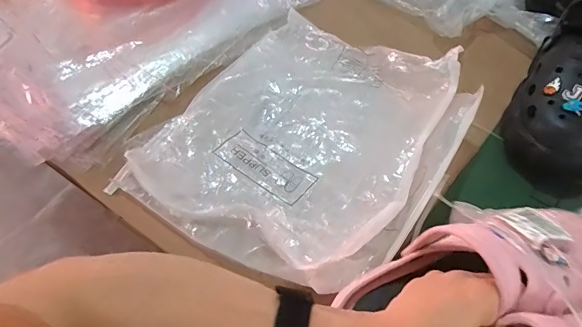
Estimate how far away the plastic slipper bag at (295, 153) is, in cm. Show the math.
Opposite edges: (459, 46), (318, 293)
Real size ≈ 33.8 cm
Size in the image = sqrt((459 - 318)^2 + (293 - 46)^2) = 284 px
Focal length ≈ 420 px
Depth = focal length * real size / size in the image = 420 * 33.8 / 284 = 50.0 cm
